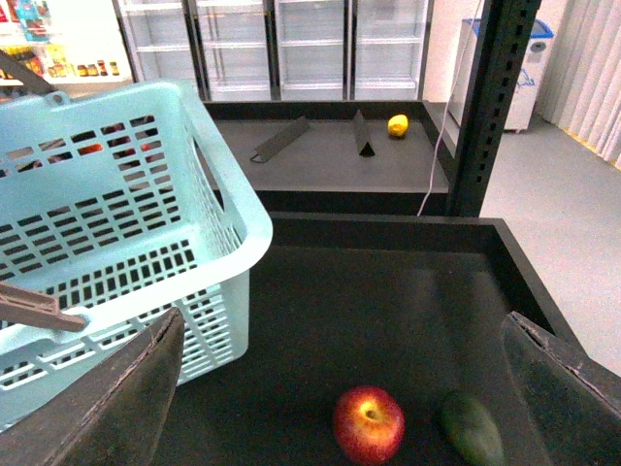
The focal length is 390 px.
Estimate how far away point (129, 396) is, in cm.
7.3
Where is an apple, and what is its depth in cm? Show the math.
Position in the image: (369, 423)
Endpoints: (334, 425), (405, 425)
Size in the image = 405 − 334 = 71 px
True size ≈ 7.8 cm
Depth = focal length × true size / size in the image = 390 × 7.8 / 71 = 42.8 cm
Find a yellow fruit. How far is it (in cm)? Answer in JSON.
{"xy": [398, 125], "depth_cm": 129.2}
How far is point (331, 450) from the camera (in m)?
0.45
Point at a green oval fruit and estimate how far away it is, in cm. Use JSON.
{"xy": [471, 429], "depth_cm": 43.0}
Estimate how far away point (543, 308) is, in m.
0.56
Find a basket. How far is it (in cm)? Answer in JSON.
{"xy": [117, 252], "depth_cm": 48.4}
